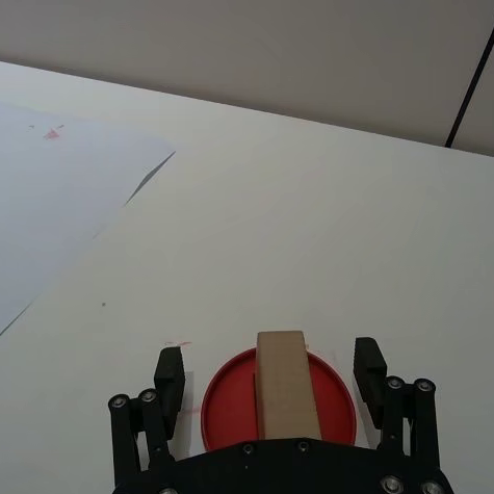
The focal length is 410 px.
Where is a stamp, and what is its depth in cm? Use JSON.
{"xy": [286, 387], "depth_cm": 15.2}
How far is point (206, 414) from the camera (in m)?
0.17
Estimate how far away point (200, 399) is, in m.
0.18
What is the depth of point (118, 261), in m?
0.24
